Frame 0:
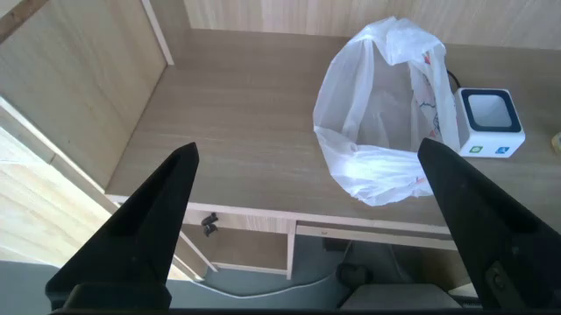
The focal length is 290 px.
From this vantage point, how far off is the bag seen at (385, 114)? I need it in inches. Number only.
21.7
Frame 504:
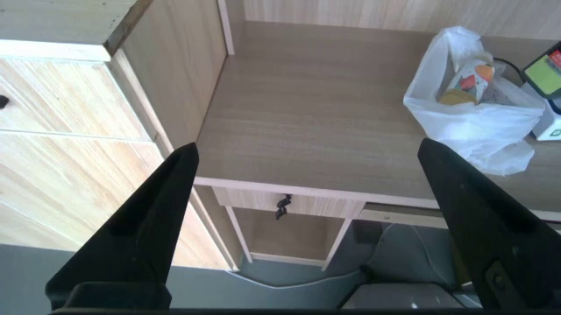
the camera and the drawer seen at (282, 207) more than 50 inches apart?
No
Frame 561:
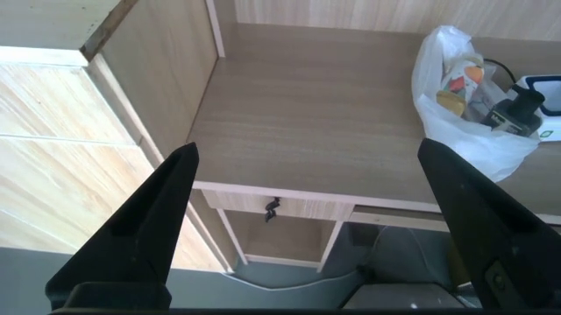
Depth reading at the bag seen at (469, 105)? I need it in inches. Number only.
21.7
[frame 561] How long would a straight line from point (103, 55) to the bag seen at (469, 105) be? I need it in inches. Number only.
23.8
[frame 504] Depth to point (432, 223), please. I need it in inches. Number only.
22.8
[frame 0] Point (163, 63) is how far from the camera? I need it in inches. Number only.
24.3
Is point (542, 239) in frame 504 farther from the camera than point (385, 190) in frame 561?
No
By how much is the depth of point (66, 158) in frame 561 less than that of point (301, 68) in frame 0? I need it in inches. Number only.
8.4
